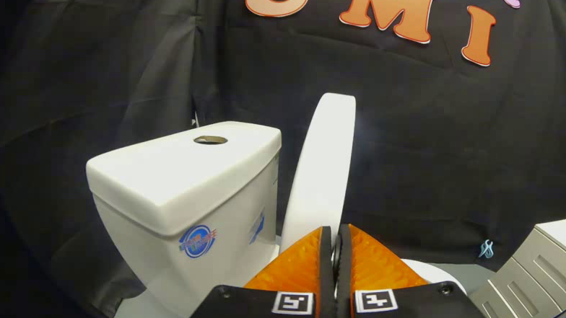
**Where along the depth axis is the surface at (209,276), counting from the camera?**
The surface at (209,276) sits about 22.8 cm away.

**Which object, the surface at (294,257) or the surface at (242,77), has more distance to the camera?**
Probably the surface at (242,77).

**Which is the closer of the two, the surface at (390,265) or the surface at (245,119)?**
The surface at (390,265) is closer.

